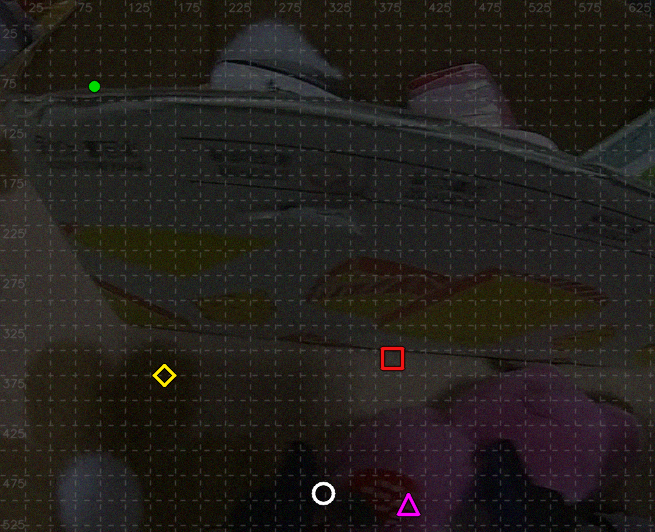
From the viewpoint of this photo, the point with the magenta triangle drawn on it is 9.0 centimetres away.
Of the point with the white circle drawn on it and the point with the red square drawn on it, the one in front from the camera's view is the point with the white circle drawn on it.
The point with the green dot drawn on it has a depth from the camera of 10.9 centimetres.
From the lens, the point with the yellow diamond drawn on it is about 15.3 centimetres away.
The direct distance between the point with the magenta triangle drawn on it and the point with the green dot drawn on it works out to 13.9 centimetres.
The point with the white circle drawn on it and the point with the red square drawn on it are 7.3 centimetres apart.
